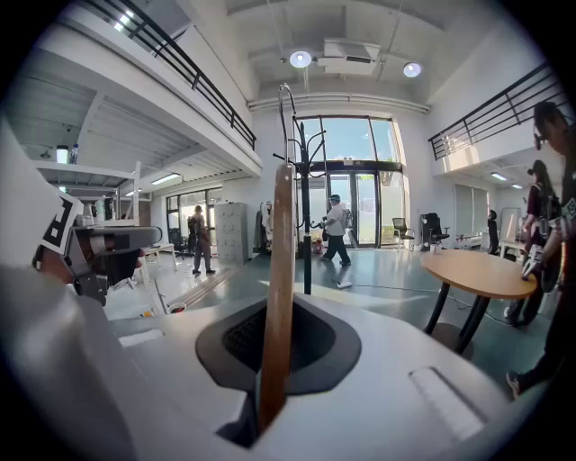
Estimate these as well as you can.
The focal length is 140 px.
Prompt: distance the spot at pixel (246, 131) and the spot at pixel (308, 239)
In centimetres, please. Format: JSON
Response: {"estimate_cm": 408}

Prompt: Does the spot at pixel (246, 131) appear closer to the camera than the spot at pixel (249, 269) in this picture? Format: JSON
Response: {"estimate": false}

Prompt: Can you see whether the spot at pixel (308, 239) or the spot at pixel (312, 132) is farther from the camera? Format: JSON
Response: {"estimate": "spot at pixel (312, 132)"}

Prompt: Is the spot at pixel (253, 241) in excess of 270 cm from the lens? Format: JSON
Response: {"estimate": true}

